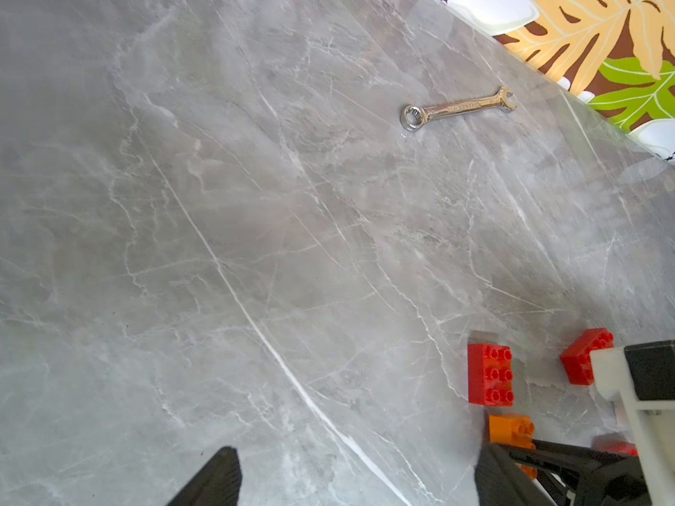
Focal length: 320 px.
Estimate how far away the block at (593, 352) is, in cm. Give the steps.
Actual size ≈ 6.9 cm
Endpoints: (568, 377), (612, 334)
Apparent size = √((612 − 568)² + (377 − 334)²) = 62 px
Depth = focal length × actual size ÷ apparent size = 320 × 6.9 ÷ 62 = 35.6 cm
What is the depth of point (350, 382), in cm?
24.2
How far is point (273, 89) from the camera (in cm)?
26.2
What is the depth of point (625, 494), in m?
0.187
